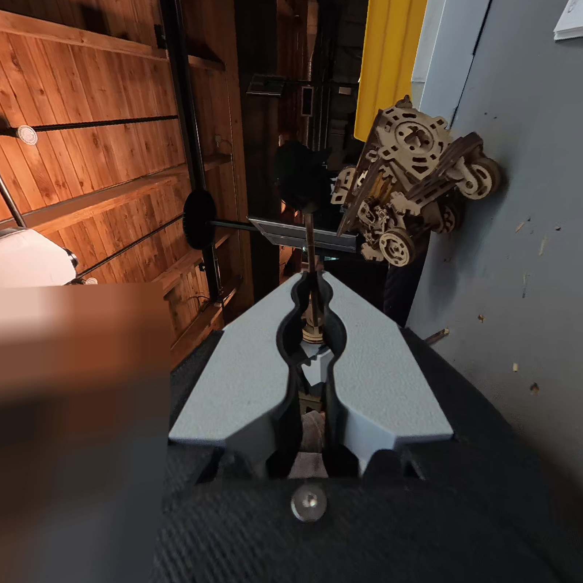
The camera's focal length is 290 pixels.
(1) How far from the camera would you say pixel (x=560, y=227) is (m)?
Solution: From where the picture was taken, pixel (x=560, y=227) is about 0.099 m away.
(2) Depth reading at pixel (x=559, y=441) (m)?
Solution: Relative to the camera, pixel (x=559, y=441) sits at a depth of 0.084 m.
(3) Along the viewing direction, how far away is pixel (x=169, y=247) (m)?
Solution: The image puts pixel (x=169, y=247) at a depth of 4.429 m.
(4) How much distance separates the camera from pixel (x=82, y=2) (m)?
Solution: Pixel (x=82, y=2) lies at roughly 2.733 m from the camera.
(5) Tell me how much more distant pixel (x=189, y=284) is than pixel (x=467, y=275). (in m)
Solution: Along the depth axis, pixel (x=189, y=284) lies beyond pixel (x=467, y=275) by 4.837 m.
(6) Pixel (x=82, y=2) to pixel (x=560, y=227), how far (m)?
Solution: The distance from pixel (x=82, y=2) to pixel (x=560, y=227) is 4.058 m.
